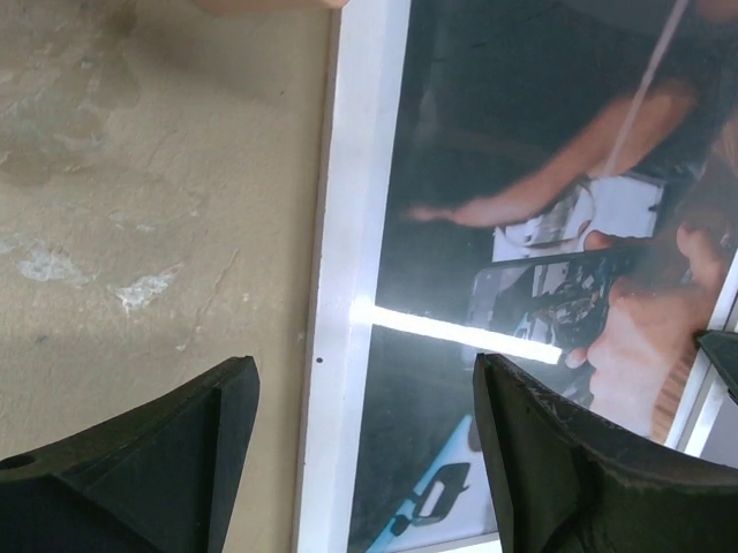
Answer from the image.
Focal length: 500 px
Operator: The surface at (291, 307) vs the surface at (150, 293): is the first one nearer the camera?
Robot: no
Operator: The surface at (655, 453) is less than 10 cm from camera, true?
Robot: yes
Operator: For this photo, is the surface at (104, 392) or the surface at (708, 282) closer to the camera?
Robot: the surface at (104, 392)
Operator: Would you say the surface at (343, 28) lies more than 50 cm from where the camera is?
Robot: no
